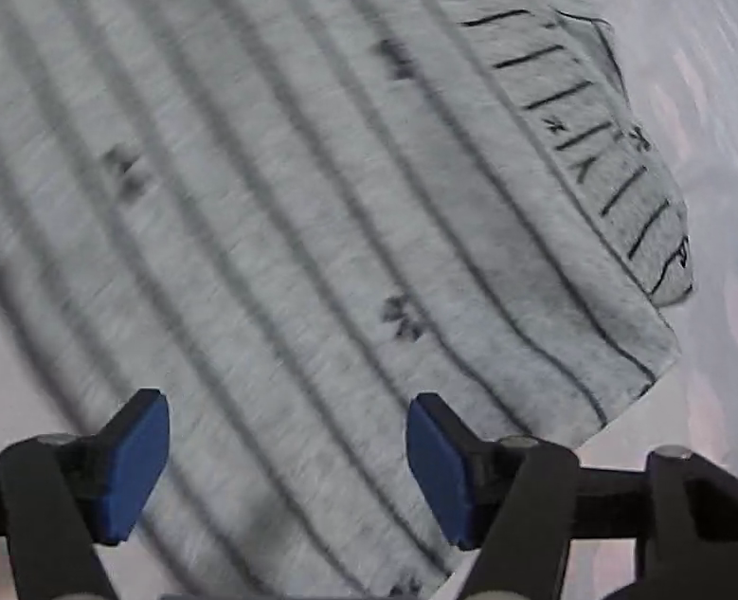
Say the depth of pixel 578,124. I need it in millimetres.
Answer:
approximately 335 mm
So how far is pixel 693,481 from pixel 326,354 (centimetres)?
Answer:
approximately 15.4 cm
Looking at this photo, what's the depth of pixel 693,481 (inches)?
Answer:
approximately 3.3 in
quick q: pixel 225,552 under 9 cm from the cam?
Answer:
no
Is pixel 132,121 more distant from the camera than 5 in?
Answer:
yes
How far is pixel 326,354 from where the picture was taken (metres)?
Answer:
approximately 0.228 m
